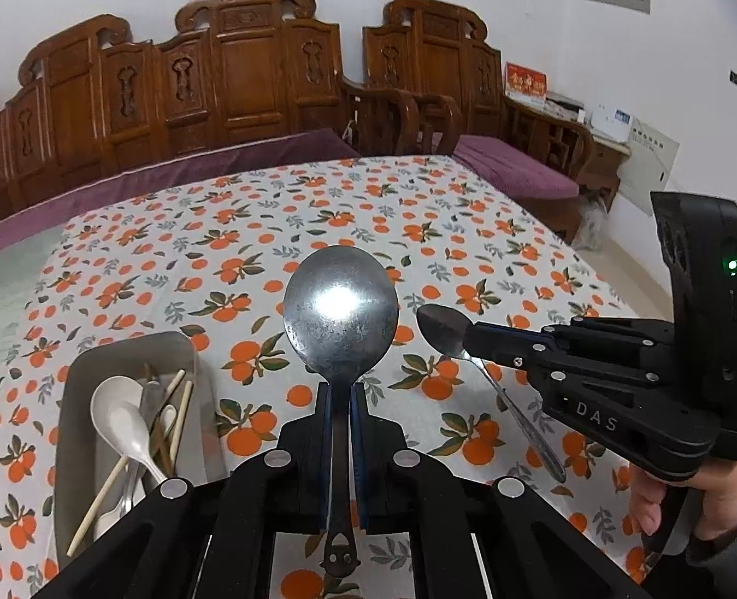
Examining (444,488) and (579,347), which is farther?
(579,347)

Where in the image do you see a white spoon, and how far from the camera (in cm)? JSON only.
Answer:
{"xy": [118, 419], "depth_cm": 18.9}

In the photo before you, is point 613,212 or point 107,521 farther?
point 613,212

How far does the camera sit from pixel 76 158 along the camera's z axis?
0.814m

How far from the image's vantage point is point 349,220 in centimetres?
47.2

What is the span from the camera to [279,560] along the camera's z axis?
16.6 cm

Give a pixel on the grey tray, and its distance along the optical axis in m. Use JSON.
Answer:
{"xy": [69, 430], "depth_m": 0.163}

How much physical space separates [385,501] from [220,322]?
0.949ft

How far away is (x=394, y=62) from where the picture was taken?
3.702ft

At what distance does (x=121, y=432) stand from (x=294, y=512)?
0.683ft

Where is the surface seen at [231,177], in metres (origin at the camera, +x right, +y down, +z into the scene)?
(-0.256, -0.235, 0.574)

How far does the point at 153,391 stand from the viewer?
23.0 cm

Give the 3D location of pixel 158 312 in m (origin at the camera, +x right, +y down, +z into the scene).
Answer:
(-0.227, 0.013, 0.313)

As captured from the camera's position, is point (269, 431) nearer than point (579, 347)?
No

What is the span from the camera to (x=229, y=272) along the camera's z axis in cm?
37.1

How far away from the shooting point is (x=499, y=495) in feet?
0.209

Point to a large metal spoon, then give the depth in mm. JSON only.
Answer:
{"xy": [341, 310], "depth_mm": 129}

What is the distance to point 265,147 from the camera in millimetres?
998

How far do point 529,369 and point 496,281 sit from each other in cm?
26.7

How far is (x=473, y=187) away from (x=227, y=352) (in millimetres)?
543
